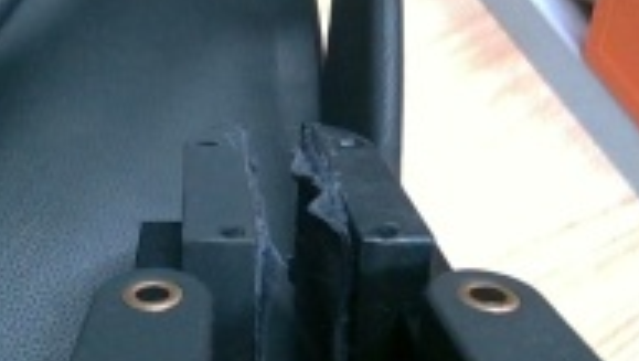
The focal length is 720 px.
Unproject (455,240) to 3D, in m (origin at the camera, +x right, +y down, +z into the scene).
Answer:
(0.030, 0.014, 0.173)

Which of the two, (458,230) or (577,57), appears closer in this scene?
(458,230)

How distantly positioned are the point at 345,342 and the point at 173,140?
0.212ft

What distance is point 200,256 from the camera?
79 mm

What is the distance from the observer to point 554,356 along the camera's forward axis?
69 mm

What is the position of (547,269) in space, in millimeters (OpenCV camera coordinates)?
(53, 21, 181)

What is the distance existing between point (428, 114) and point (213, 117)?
0.065 metres

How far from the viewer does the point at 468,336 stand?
7.0cm

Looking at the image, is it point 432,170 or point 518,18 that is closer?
point 432,170

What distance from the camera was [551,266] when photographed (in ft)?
0.600

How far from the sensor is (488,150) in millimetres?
191

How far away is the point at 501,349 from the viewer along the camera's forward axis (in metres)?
0.069

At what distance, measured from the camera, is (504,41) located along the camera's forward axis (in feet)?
0.701

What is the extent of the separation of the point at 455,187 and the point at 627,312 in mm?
51

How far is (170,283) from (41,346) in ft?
0.118

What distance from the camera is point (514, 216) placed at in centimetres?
18.5

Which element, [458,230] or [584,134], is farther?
[584,134]

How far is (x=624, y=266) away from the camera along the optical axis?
0.193 meters

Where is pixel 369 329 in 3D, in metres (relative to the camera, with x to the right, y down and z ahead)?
(0.005, 0.017, 0.083)
